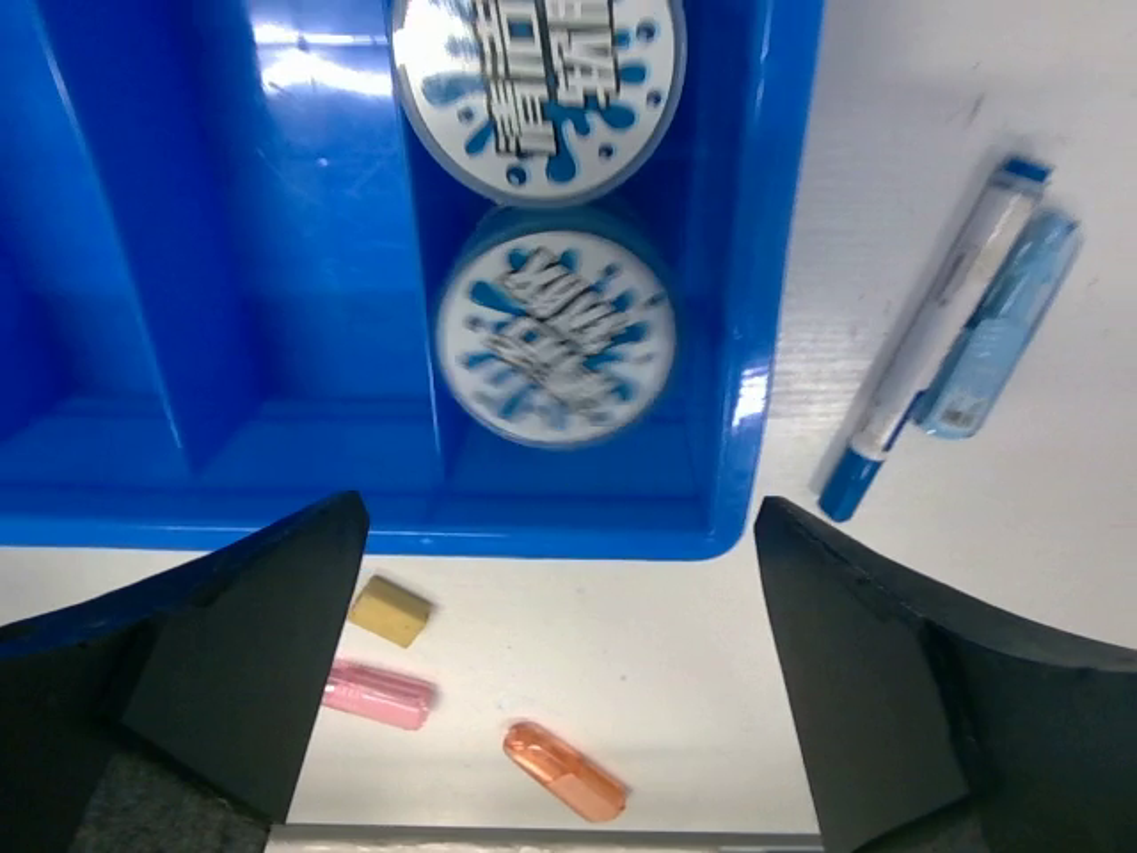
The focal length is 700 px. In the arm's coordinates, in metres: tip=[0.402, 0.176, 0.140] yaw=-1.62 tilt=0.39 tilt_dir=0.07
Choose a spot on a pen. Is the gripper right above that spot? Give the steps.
Pen: at (931, 338)
Where the gripper would land: (572, 414)
Offset right in the picture ≈ 0.123 m
Offset up in the picture ≈ -0.003 m
Picture right, in the arm's axes = (cos(yaw), sin(yaw)) = (cos(-1.62), sin(-1.62)) = (-0.049, -0.999)
Picture up, in the arm's axes = (-sin(yaw), cos(yaw)) = (0.999, -0.049)
Move = offset right * picture right + offset up * picture up = 0.123 * (-0.049, -0.999) + (-0.003) * (0.999, -0.049) = (-0.009, -0.123) m
New position = tip + move = (0.402, 0.176) + (-0.009, -0.123) = (0.393, 0.053) m
Length of the move = sqrt((-0.009)^2 + (-0.123)^2) = 0.123 m
Lined up (within 0.02 m)? 0.123 >= 0.02, so no
